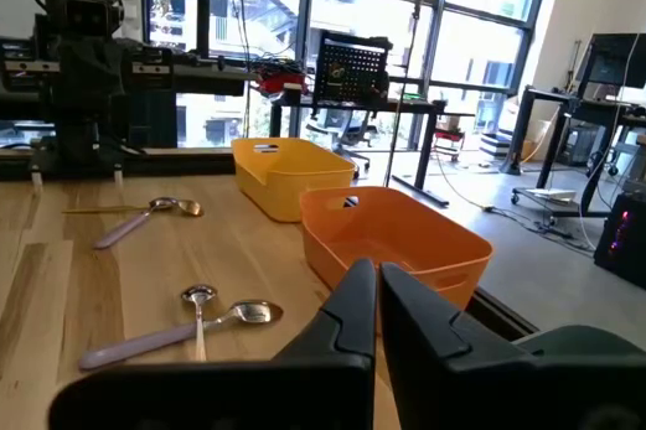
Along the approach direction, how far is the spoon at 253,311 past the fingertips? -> 22 centimeters
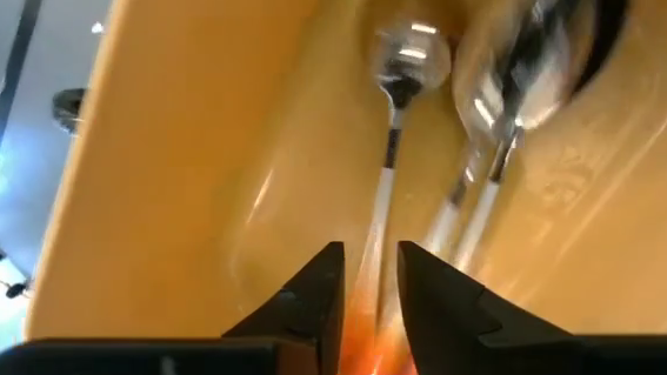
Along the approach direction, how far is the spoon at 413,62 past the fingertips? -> 3 centimeters
